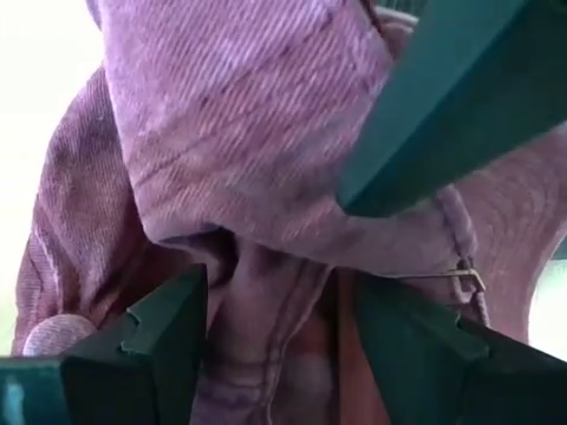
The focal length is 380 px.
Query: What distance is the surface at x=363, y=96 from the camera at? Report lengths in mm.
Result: approximately 72 millimetres
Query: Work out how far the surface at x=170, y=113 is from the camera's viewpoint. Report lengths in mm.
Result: approximately 76 millimetres
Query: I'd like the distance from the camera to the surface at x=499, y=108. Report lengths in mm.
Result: approximately 44 millimetres
